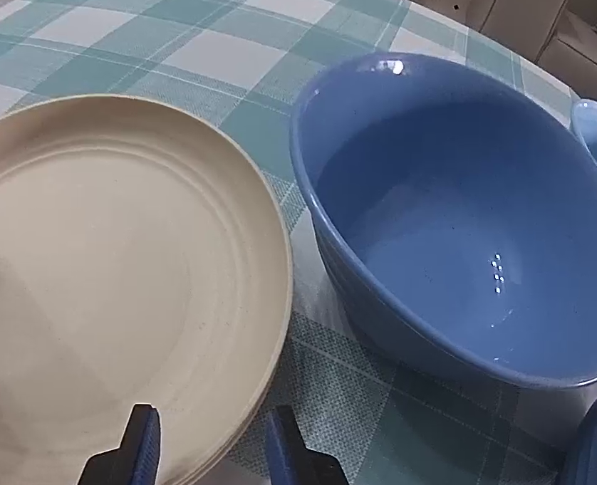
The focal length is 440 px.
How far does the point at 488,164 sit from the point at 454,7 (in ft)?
6.174

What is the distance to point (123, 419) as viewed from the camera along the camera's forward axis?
14.3 centimetres

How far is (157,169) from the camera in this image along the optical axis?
20.3 centimetres

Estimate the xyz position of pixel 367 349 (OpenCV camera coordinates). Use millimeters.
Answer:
(33, 49, 201)

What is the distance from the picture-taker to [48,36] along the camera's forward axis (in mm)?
323

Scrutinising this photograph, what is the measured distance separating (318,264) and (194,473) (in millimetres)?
124

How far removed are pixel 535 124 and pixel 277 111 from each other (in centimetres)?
16.8

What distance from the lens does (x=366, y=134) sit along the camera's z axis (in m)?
0.213

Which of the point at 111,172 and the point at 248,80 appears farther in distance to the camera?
the point at 248,80

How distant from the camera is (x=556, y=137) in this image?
0.657 ft

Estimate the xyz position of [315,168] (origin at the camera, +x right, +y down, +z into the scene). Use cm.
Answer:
(0.7, -3.0, 17.8)

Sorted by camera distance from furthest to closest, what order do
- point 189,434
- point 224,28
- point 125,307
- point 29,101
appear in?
1. point 224,28
2. point 29,101
3. point 125,307
4. point 189,434

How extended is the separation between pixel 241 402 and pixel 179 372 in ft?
0.101

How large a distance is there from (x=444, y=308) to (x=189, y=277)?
0.128 m

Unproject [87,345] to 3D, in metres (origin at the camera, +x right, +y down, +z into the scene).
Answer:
(-0.084, 0.041, 0.158)

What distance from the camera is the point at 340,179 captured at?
8.15 inches

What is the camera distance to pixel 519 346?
7.28 inches

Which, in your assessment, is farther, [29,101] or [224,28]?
[224,28]

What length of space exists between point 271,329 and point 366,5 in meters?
0.441

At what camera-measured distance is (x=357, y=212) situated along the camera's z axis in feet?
0.738

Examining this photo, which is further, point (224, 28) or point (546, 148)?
point (224, 28)

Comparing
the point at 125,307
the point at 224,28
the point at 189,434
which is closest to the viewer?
the point at 189,434

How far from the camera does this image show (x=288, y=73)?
0.325 metres
